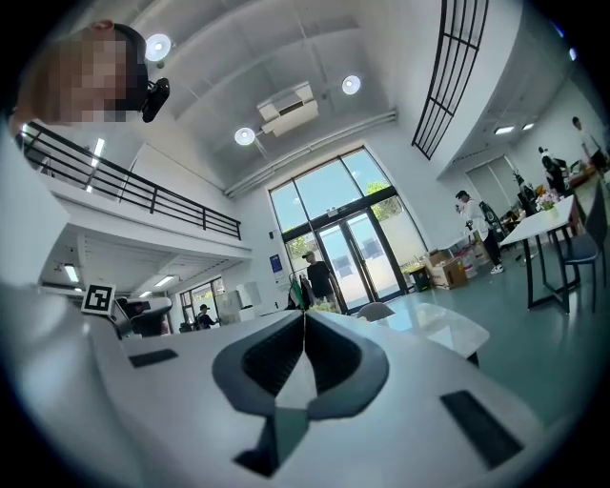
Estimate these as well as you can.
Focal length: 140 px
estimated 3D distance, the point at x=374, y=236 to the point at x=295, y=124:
12.6 ft
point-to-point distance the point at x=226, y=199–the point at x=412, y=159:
19.8 ft
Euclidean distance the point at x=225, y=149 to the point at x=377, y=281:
20.0 ft
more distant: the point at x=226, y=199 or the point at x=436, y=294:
the point at x=226, y=199
